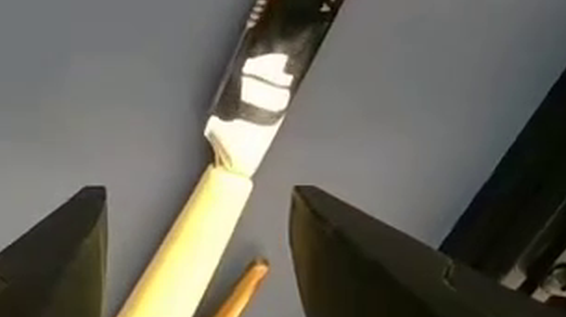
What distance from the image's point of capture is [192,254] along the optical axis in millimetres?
150

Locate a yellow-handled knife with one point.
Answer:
(281, 91)

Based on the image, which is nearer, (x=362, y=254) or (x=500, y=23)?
(x=362, y=254)

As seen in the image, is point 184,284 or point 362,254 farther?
point 184,284

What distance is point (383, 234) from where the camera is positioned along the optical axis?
0.299 feet

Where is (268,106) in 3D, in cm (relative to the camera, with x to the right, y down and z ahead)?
(-0.4, -1.2, 13.8)

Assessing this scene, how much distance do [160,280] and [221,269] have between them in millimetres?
19

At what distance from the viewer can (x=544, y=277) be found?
171 millimetres

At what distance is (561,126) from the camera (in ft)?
0.55

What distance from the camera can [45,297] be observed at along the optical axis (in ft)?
0.21

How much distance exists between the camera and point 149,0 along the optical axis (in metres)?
0.12

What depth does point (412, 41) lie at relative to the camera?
0.478ft

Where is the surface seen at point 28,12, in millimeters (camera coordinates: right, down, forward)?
(-49, -28, 109)

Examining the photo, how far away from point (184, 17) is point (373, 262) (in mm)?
65

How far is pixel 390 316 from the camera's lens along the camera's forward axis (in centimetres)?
8.0

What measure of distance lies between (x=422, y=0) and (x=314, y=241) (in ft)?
0.22

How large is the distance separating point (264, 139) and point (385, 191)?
43mm

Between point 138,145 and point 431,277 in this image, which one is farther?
point 138,145
